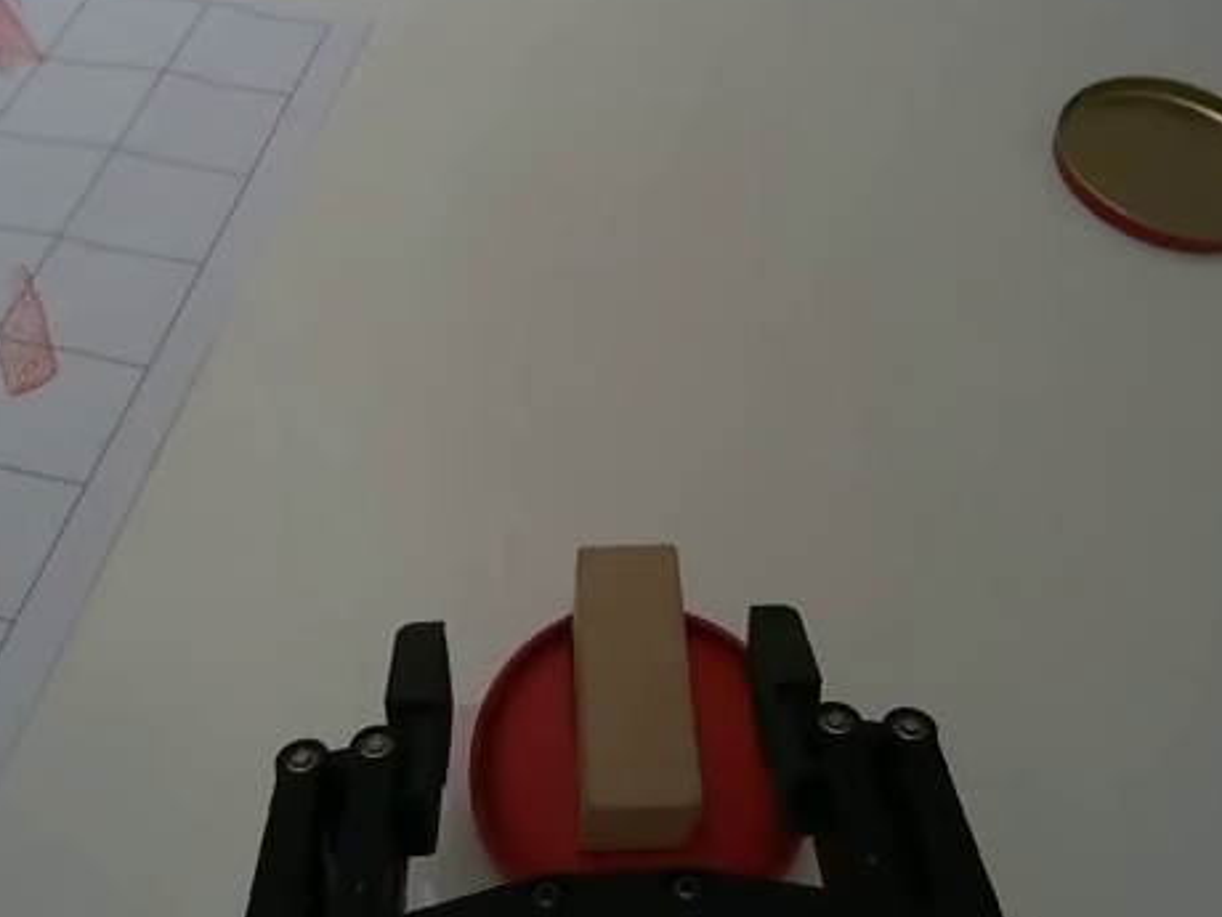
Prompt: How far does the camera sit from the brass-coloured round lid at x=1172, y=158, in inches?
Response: Depth: 11.4 in.

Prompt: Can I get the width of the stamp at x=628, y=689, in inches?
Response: Approximately 0.8 in.

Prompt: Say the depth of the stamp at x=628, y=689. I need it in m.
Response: It's roughly 0.174 m from the lens.

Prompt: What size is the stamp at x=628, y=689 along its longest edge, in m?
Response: It measures roughly 0.048 m.

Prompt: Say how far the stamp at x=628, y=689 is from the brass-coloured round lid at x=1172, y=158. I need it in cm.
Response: About 22.5 cm, straight-line.

